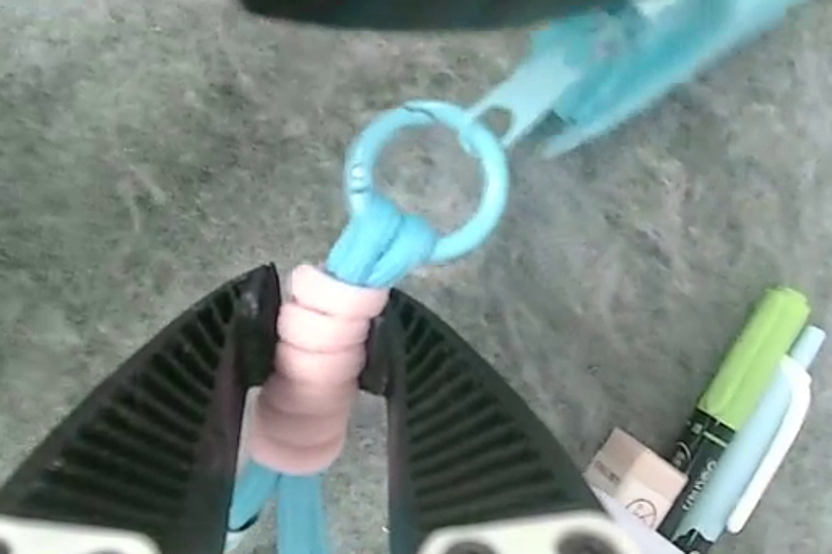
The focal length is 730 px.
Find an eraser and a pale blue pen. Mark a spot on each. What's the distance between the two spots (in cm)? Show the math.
Eraser: at (637, 473), depth ≈ 18.7 cm
Pale blue pen: at (764, 449), depth ≈ 19.5 cm
Difference in the image plane ≈ 3.7 cm
Depth difference = 19.5 - 18.7 = 0.8 cm
Total distance = √(difference in the image plane² + depth difference²) = √(3.7² + 0.8²) = 3.8 cm
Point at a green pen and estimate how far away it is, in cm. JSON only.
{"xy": [743, 371], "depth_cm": 19.5}
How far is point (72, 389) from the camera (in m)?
0.186
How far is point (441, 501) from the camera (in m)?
0.085
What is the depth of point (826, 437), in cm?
20.9
